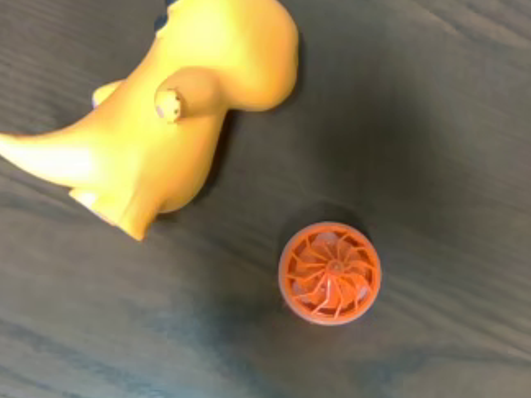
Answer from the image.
- Loading items starting from the right side of the image, is the orange toy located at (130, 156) loaded before or after the orange disc?
- After.
- Seen from behind a backlit sign showing this photo, does the orange toy appear to the right or left of the orange disc?
- Right.
